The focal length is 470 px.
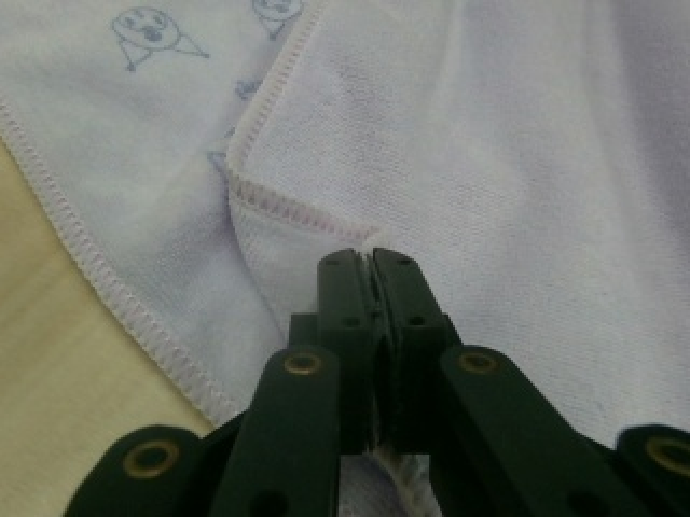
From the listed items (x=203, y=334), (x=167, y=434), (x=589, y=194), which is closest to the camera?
(x=167, y=434)

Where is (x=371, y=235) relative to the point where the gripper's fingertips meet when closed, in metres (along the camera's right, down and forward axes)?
(0.003, -0.012, 0.012)

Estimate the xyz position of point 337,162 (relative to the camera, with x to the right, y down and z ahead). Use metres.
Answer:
(-0.002, -0.028, 0.136)

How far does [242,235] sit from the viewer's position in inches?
4.22

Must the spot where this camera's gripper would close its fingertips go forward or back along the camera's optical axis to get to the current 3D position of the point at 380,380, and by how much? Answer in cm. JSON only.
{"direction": "back", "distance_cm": 3.0}

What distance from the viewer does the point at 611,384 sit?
4.96 inches

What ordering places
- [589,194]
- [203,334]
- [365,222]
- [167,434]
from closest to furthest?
1. [167,434]
2. [203,334]
3. [365,222]
4. [589,194]

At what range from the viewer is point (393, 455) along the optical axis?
84mm

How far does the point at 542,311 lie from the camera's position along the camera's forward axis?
13.1 cm

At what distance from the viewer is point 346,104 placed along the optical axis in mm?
152

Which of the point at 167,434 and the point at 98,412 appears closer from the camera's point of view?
the point at 167,434

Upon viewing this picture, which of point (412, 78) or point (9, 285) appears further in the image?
point (412, 78)

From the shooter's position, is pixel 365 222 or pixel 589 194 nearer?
pixel 365 222

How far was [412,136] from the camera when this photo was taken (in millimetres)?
159

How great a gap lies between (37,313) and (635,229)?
0.189 metres

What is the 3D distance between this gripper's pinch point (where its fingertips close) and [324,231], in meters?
0.017

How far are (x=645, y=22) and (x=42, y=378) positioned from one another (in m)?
0.270

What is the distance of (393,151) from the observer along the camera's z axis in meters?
0.150

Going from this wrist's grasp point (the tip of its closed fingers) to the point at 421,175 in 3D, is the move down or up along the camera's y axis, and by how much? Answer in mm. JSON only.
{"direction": "up", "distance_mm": 32}

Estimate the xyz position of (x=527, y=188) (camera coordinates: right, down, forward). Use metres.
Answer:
(0.063, -0.025, 0.166)

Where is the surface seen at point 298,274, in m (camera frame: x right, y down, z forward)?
(-0.011, 0.004, 0.105)

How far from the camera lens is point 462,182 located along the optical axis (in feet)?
0.508

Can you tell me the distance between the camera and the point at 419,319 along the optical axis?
8.1 centimetres

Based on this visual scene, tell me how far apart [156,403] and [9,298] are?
0.151 feet

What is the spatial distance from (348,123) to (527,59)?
10.2 cm

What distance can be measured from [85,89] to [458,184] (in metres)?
0.112

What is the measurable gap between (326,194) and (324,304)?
49mm
